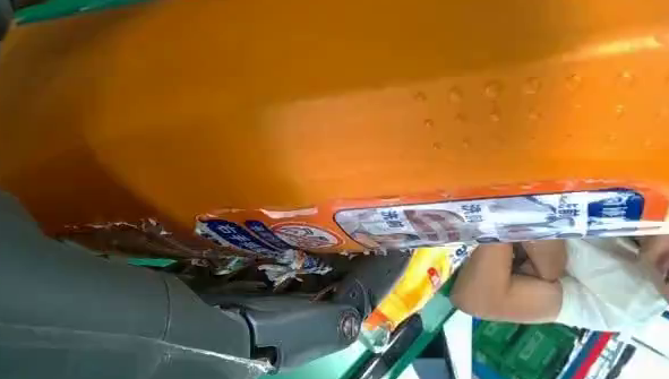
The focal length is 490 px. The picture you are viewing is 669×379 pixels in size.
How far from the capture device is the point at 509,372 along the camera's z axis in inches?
106.87

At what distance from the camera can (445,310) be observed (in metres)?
0.816

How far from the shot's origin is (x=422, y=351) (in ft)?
2.736

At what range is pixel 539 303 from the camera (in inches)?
30.64

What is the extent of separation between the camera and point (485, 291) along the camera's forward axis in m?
0.751

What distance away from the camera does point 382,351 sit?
69.4 centimetres

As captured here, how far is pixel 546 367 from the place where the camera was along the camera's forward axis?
265.0 cm
